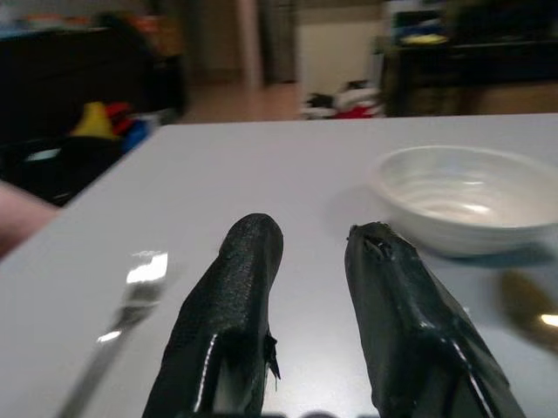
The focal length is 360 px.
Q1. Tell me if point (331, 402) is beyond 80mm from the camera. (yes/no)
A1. yes

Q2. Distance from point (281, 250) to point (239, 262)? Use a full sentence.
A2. The real-world distance between point (239, 262) and point (281, 250) is approximately 30mm.

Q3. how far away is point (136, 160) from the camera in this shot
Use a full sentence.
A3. From where the picture was taken, point (136, 160) is about 561mm away.

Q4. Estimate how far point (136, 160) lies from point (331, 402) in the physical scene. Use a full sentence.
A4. A straight line from point (331, 402) to point (136, 160) would be 480mm long.

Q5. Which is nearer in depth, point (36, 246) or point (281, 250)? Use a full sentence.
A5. Of point (36, 246) and point (281, 250), the lower depth value goes to point (281, 250).

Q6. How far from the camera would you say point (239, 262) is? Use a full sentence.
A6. Looking through the camera, point (239, 262) is about 73mm away.

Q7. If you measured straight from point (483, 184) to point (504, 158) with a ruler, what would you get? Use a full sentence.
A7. The 3D distance between point (483, 184) and point (504, 158) comes to 30mm.

